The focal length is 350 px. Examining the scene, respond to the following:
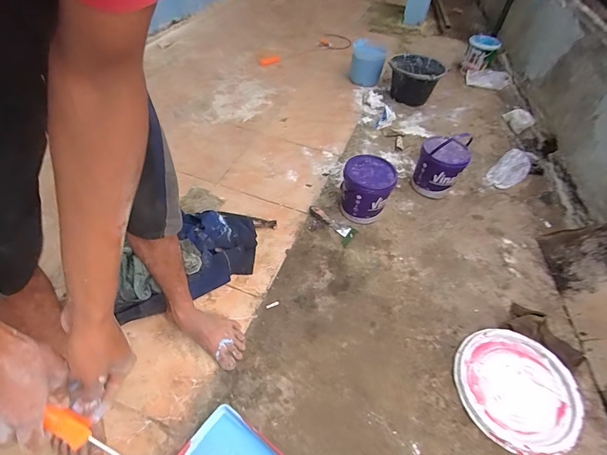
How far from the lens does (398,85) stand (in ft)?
6.32

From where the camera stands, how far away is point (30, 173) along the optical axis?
0.56 metres

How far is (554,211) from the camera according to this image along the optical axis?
1400 mm

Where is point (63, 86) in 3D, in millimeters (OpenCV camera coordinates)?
(-212, -125, 306)

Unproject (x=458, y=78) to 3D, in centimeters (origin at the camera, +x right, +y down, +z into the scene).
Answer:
(99.3, -96.0, 225.4)

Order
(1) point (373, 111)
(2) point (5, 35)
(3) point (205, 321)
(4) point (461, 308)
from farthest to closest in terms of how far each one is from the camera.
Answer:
(1) point (373, 111)
(4) point (461, 308)
(3) point (205, 321)
(2) point (5, 35)

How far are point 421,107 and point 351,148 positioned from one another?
2.070ft

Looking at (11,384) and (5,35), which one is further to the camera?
(5,35)

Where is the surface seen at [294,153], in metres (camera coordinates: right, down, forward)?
(-0.041, -0.341, 1.603)

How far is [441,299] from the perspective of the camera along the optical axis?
1.13 metres

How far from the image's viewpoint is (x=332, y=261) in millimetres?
1196

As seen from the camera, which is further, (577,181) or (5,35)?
(577,181)

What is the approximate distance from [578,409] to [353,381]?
58.7 centimetres

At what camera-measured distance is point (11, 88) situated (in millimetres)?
495

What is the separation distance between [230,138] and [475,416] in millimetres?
1392

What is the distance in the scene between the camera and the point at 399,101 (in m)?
1.95

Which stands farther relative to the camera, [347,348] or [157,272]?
[347,348]

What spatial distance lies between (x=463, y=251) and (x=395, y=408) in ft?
2.02

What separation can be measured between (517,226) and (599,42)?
1.09 metres

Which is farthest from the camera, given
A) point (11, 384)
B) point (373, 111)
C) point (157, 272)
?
point (373, 111)

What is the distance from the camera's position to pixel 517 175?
5.271 feet

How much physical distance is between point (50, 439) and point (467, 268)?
1262mm

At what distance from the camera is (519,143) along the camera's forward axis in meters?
1.82
